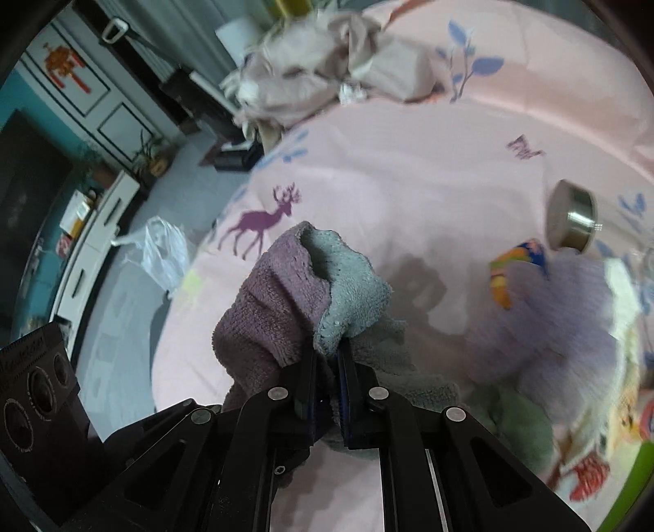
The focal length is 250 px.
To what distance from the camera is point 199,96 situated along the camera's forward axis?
0.78 meters

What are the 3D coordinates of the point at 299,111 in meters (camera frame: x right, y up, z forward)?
(-0.042, 0.277, 0.350)

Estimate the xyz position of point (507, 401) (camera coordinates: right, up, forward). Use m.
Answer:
(0.117, -0.078, 0.117)

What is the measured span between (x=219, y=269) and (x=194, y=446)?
0.27 metres

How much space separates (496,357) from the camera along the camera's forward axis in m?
0.12

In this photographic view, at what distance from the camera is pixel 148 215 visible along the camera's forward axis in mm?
1398

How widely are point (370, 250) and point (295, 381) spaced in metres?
0.17

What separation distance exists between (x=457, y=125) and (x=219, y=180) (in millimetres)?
1218

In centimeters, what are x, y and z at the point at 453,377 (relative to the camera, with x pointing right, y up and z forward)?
(10.0, -7.6, 16.7)

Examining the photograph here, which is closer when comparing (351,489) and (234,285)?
(351,489)

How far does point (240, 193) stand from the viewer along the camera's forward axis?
0.34 meters

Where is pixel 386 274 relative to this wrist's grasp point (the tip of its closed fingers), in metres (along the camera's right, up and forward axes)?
(0.053, 0.041, 0.091)

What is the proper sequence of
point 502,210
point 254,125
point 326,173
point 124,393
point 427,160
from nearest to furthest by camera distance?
point 502,210 → point 427,160 → point 326,173 → point 254,125 → point 124,393

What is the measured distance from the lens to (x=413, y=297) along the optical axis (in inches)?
8.06

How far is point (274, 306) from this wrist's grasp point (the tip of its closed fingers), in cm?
3.7

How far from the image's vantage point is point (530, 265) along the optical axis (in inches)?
4.18

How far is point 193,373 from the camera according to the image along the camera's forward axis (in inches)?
9.76

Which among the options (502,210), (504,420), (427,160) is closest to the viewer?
(504,420)

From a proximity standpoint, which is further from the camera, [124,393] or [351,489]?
[124,393]

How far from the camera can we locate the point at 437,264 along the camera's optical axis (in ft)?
0.68

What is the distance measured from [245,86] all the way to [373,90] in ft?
0.70

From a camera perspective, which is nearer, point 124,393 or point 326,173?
point 326,173

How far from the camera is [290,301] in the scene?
11.6 cm

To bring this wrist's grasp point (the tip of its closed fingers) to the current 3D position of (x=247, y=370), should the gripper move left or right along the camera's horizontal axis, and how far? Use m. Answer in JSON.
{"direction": "left", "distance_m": 0.039}

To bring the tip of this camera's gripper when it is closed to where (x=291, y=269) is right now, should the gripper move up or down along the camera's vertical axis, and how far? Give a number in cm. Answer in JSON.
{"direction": "up", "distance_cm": 4.1}

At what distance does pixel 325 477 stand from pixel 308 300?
165 mm

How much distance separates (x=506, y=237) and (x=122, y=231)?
2.09 m
